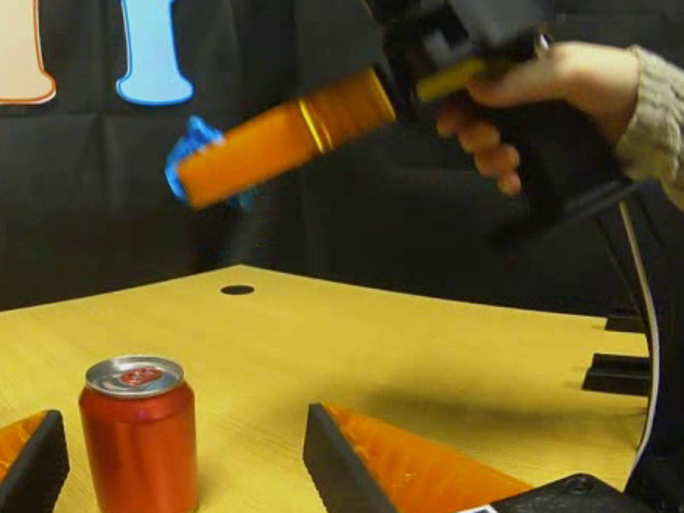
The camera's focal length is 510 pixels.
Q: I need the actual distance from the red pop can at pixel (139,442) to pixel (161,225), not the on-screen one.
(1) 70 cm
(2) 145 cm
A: 1
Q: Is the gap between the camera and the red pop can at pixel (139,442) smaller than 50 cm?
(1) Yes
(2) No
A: 1
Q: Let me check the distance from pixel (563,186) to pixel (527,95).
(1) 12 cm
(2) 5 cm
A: 2
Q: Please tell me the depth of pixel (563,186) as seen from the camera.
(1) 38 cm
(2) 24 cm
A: 2
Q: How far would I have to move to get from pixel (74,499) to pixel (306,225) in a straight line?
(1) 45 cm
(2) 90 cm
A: 2
